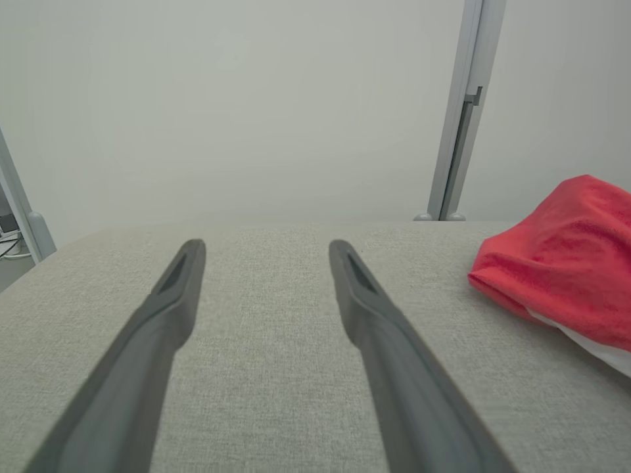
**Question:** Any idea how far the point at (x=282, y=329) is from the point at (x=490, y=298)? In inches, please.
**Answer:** ~7.1 in

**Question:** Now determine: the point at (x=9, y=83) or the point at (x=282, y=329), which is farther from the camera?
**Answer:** The point at (x=9, y=83)

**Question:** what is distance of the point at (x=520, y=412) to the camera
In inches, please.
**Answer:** ~8.1 in

